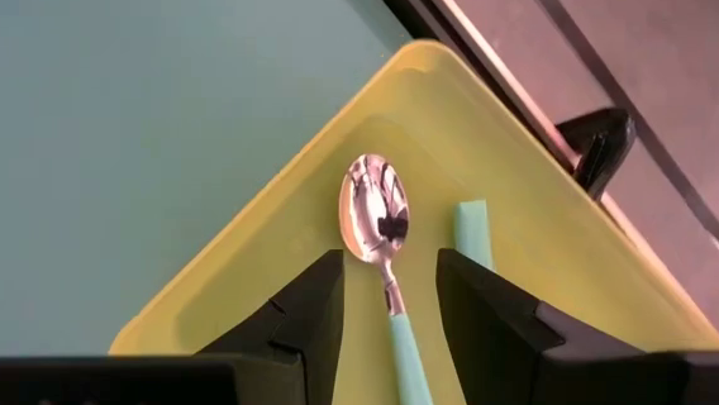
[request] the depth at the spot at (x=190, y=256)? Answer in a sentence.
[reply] The estimated depth of the spot at (x=190, y=256) from the camera is 0.201 metres.
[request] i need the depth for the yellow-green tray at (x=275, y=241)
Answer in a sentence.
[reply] Measured from the camera, the yellow-green tray at (x=275, y=241) is 0.210 metres away.
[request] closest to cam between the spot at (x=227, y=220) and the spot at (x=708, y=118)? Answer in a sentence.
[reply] Between the spot at (x=227, y=220) and the spot at (x=708, y=118), the one more in the foreground is the spot at (x=227, y=220).
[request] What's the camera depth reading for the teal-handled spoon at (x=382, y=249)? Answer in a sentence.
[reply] The teal-handled spoon at (x=382, y=249) has a depth from the camera of 0.199 metres.
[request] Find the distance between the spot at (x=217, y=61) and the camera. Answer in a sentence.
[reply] From where the picture was taken, the spot at (x=217, y=61) is about 0.216 metres away.
